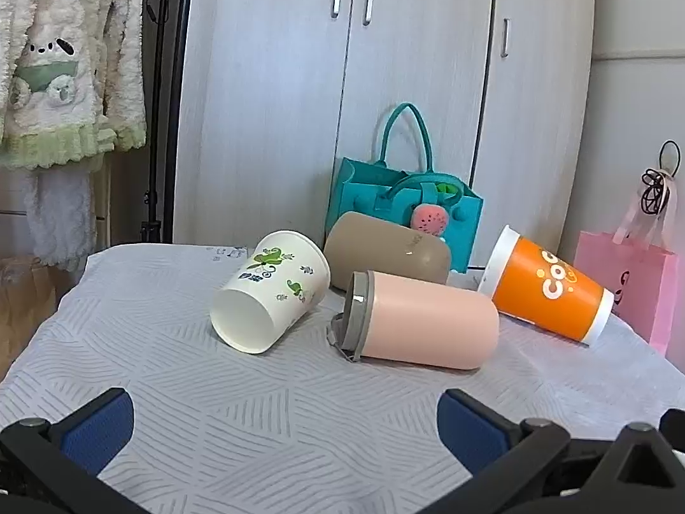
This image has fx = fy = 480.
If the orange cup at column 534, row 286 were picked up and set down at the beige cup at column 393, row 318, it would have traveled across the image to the left.
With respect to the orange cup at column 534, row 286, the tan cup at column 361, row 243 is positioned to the left in the frame.
